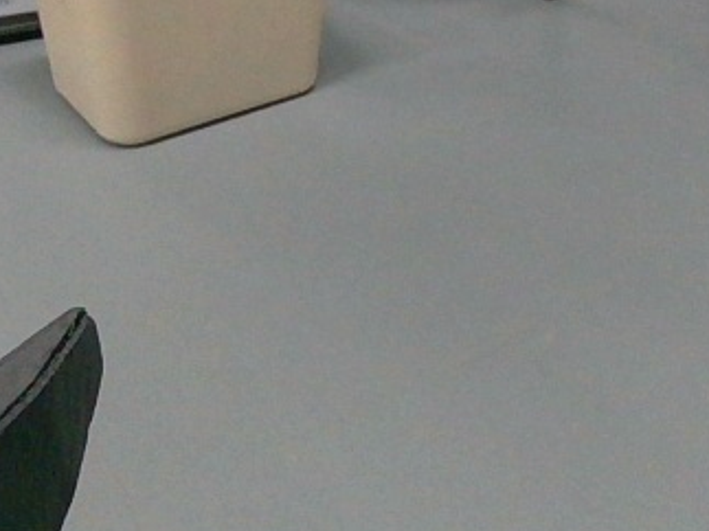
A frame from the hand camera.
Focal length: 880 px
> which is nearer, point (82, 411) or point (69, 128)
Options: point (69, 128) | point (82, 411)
point (82, 411)
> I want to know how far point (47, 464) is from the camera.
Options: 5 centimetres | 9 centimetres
9 centimetres
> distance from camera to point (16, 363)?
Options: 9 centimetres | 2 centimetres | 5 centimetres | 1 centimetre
9 centimetres
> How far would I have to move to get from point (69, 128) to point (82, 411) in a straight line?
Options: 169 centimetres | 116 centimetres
116 centimetres
